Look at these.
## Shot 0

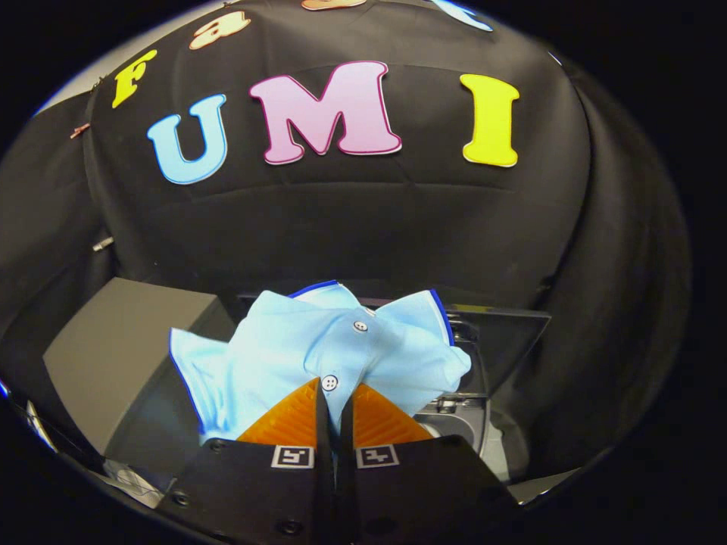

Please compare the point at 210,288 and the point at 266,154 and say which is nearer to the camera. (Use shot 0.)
The point at 266,154, by the look of it.

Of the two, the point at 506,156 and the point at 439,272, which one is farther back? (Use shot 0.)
The point at 439,272 is further away.

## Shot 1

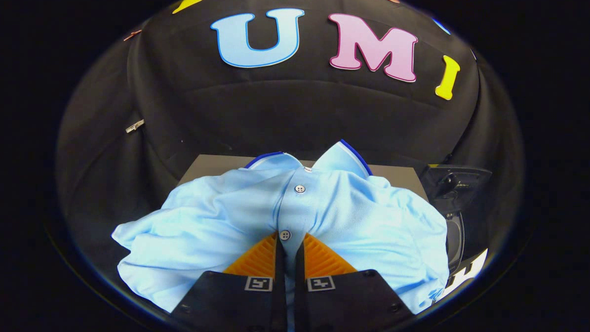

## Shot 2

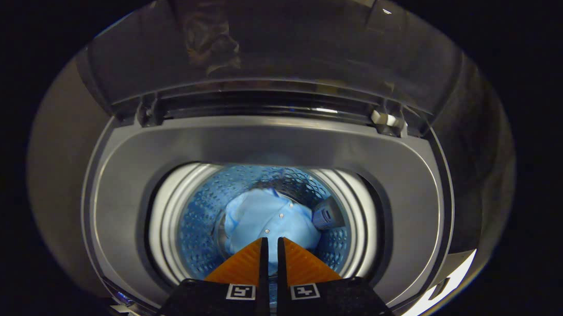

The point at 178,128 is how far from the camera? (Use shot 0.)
Depth: 48.1 cm.

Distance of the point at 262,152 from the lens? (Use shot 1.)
It's 75.9 cm away.

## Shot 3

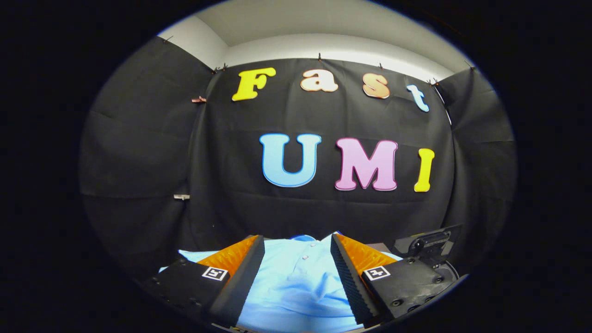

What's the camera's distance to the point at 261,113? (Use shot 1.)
Approximately 60.9 cm.

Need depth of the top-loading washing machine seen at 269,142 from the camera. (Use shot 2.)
Somewhere near 14.0 cm.

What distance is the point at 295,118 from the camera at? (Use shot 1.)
Approximately 62.9 cm.

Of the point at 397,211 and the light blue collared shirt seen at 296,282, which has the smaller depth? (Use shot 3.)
That's the light blue collared shirt seen at 296,282.

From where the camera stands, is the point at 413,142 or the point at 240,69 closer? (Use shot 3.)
The nearer one is the point at 413,142.

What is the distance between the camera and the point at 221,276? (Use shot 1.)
Estimated at 6.0 cm.

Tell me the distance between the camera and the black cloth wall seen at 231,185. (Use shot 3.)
The camera is 81.7 cm from the black cloth wall seen at 231,185.

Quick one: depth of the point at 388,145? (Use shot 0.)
Estimated at 54.1 cm.

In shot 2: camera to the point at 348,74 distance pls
Looks like 11.0 cm.

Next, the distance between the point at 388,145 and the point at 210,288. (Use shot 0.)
Roughly 93.0 cm.

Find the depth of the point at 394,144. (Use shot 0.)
Maybe 53.8 cm.

